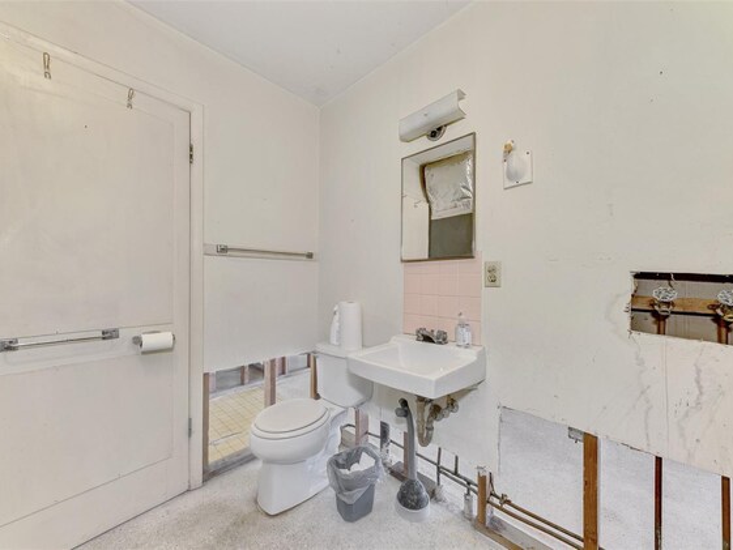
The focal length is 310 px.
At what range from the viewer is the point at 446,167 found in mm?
1633

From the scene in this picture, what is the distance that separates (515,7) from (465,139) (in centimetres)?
54

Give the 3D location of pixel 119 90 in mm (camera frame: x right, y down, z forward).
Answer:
(-1177, -879, 1494)

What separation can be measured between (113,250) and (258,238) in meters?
0.74

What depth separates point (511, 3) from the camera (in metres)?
1.35

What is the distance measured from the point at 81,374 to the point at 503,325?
1887mm

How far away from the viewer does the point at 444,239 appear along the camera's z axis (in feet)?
5.31

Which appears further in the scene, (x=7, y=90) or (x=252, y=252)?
(x=252, y=252)

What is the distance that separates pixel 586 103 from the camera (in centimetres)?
116

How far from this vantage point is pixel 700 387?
953 millimetres

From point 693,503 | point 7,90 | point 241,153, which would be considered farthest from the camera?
point 241,153

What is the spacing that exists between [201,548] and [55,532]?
0.60 meters

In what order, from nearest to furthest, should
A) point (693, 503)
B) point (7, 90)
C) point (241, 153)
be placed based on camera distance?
1. point (693, 503)
2. point (7, 90)
3. point (241, 153)

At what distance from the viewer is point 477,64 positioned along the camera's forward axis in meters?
1.47

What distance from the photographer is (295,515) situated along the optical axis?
5.12ft

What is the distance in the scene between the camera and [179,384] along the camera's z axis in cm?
170

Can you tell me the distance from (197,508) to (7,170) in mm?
1730

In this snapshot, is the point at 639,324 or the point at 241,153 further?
the point at 241,153

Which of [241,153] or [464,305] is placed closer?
[464,305]

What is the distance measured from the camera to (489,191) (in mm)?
1429

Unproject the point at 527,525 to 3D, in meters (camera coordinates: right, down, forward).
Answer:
(0.72, 1.12, 1.41)

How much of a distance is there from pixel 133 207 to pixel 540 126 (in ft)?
6.16

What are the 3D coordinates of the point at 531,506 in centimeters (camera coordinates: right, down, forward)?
(72, 101, 137)
